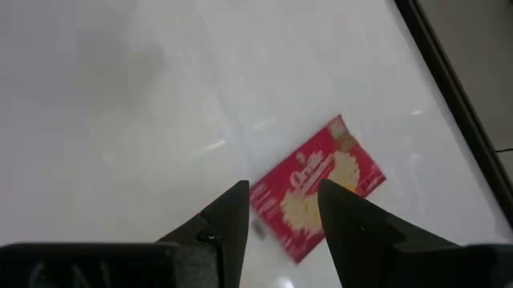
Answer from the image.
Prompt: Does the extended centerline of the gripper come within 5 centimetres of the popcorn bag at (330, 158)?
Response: Nope

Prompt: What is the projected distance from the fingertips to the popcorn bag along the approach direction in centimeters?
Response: 19.5

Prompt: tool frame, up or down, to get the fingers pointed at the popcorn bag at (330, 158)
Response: down

